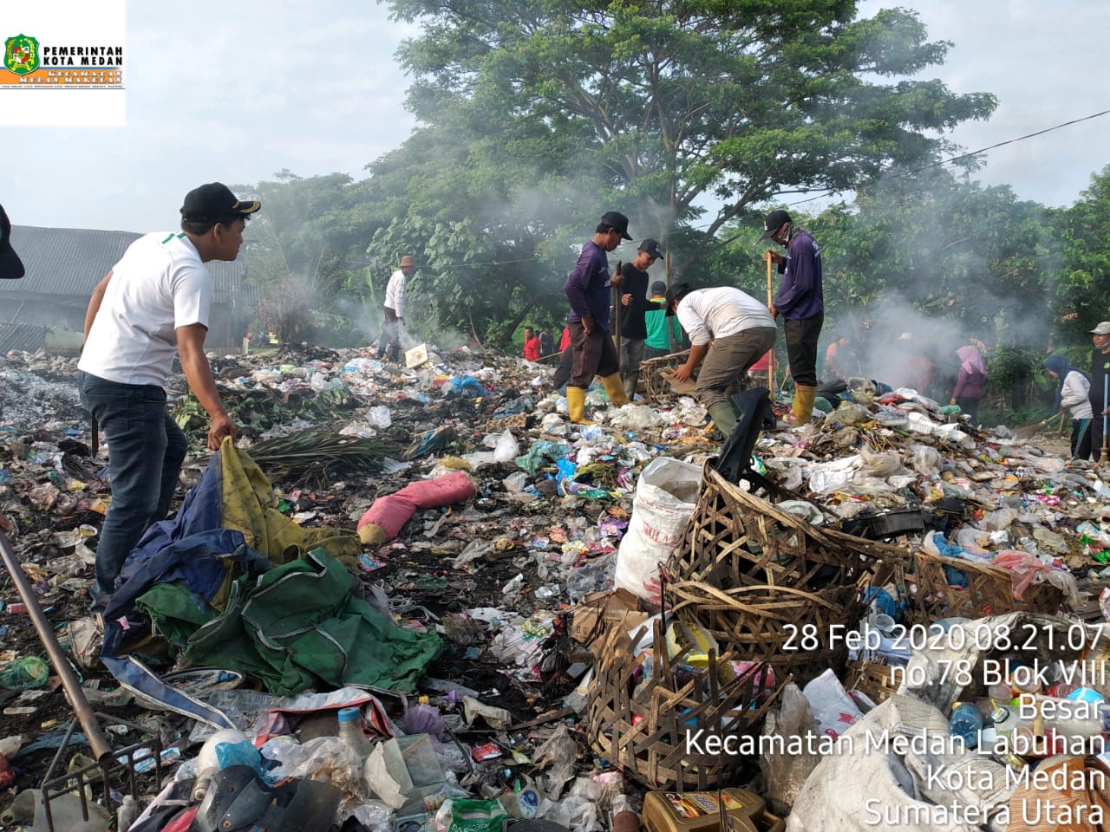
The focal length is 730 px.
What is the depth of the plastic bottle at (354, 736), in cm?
205.7
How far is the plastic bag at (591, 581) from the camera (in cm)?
341.4
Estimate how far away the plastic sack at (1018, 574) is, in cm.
300.2
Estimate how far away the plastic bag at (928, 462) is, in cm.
497.7
